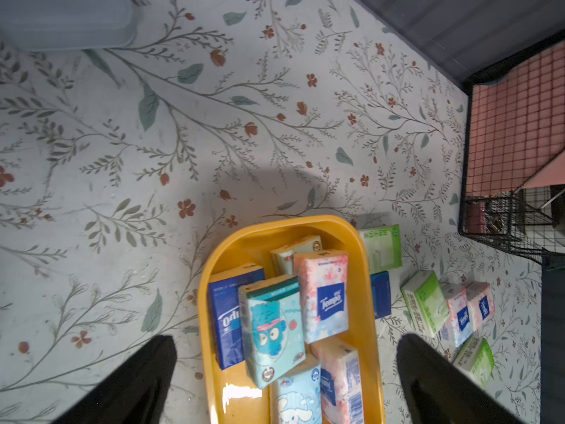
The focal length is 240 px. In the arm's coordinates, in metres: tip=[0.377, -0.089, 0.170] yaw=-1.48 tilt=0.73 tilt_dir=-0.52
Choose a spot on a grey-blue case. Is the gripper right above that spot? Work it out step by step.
Grey-blue case: pixel (65, 22)
Going straight down, the gripper lands at: (218, 290)
Error right in the image ≈ -0.112 m
Error up in the image ≈ 0.183 m
Image right, in the arm's axes = (cos(yaw), sin(yaw)) = (cos(-1.48), sin(-1.48)) = (0.091, -0.996)
Image up, in the arm's axes = (-sin(yaw), cos(yaw)) = (0.996, 0.091)
Move = error right × image right + error up × image up = -0.112 × (0.091, -0.996) + 0.183 × (0.996, 0.091) = (0.172, 0.128) m
Target = tip + move = (0.377, -0.089) + (0.172, 0.128) = (0.549, 0.039) m
Length of the move = √(0.172² + 0.128²) = 0.214 m
Lined up (within 0.02 m)? 0.214 ≥ 0.02, so no
